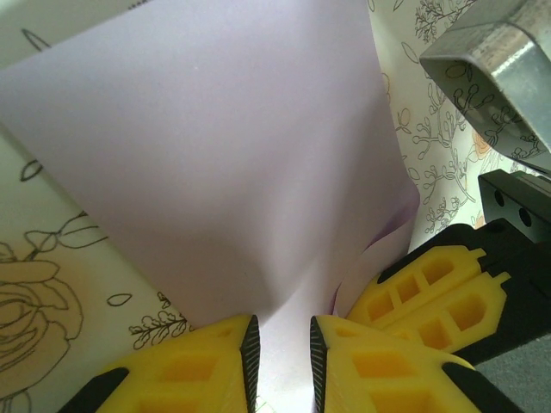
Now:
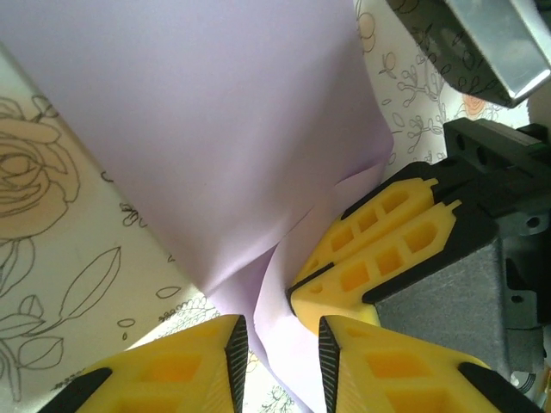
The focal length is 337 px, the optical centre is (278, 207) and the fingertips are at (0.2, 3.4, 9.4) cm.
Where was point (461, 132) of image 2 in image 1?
[498, 187]
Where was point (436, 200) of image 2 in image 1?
[482, 271]
